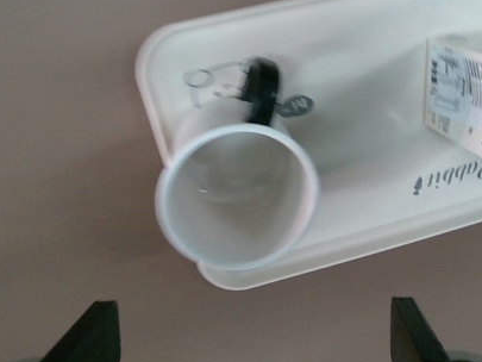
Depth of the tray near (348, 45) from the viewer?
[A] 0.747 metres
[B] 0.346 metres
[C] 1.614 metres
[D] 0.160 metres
[B]
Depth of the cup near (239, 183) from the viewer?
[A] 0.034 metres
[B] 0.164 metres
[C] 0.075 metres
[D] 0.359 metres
[D]
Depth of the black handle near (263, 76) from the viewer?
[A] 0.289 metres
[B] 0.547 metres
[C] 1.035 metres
[A]
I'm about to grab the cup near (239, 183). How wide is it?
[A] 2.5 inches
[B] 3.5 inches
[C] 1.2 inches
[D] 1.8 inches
[B]
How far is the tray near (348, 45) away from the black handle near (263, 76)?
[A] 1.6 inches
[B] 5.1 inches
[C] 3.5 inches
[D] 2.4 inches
[C]
